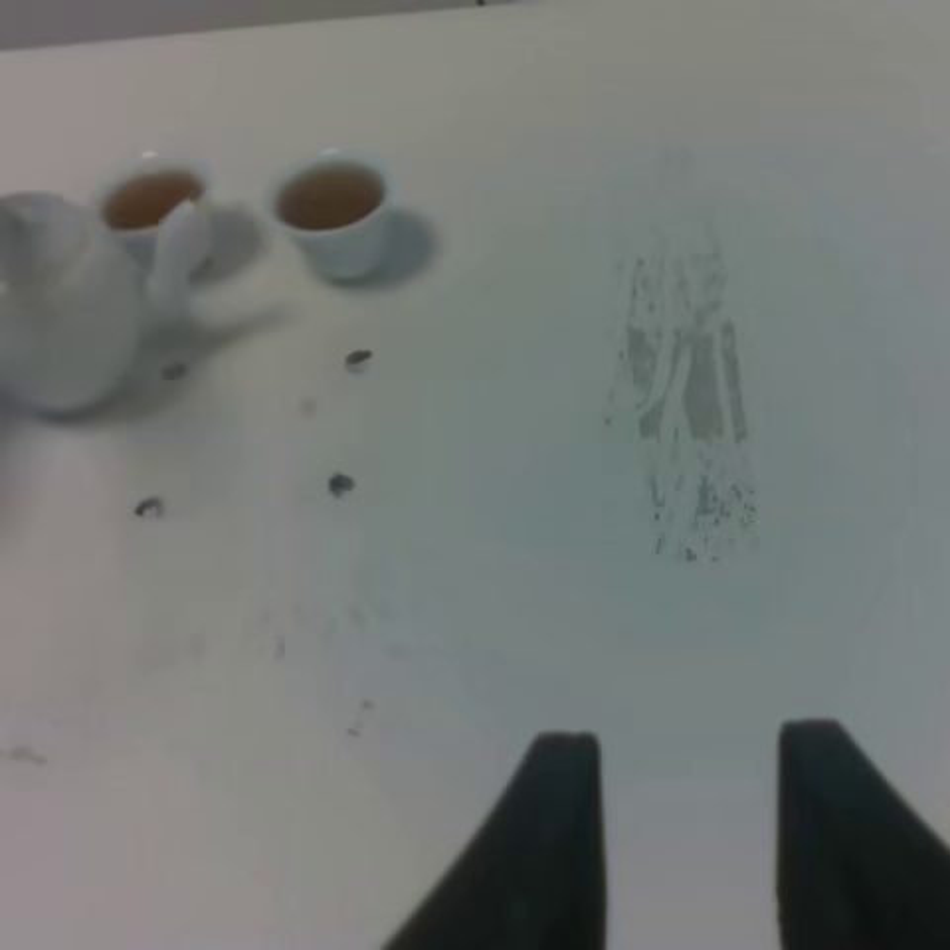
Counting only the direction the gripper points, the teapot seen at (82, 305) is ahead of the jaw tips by 370mm.
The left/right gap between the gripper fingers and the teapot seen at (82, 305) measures 221mm left.
